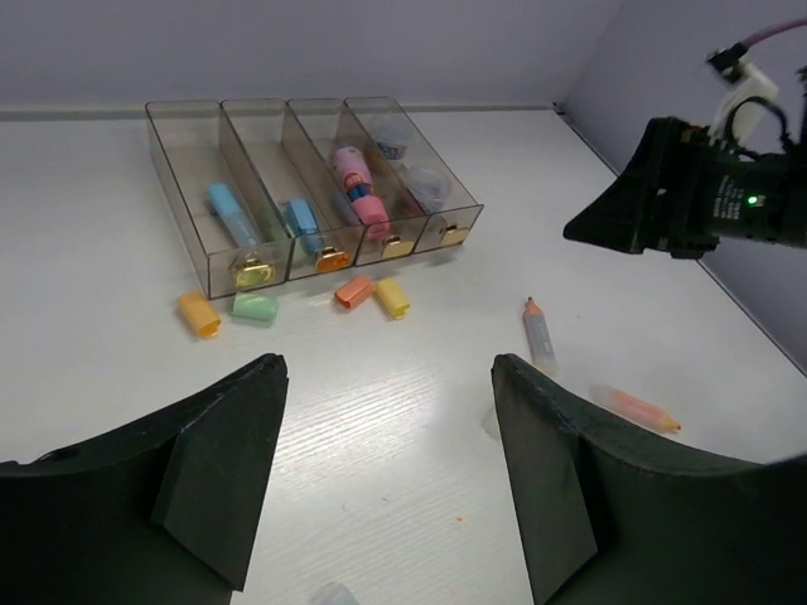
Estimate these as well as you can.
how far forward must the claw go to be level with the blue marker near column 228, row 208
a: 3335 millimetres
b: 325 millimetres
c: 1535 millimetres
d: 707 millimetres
b
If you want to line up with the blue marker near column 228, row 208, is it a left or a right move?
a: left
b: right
a
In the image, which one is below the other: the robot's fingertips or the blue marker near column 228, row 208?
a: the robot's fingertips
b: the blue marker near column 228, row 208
a
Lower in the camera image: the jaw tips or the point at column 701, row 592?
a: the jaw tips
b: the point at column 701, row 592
b
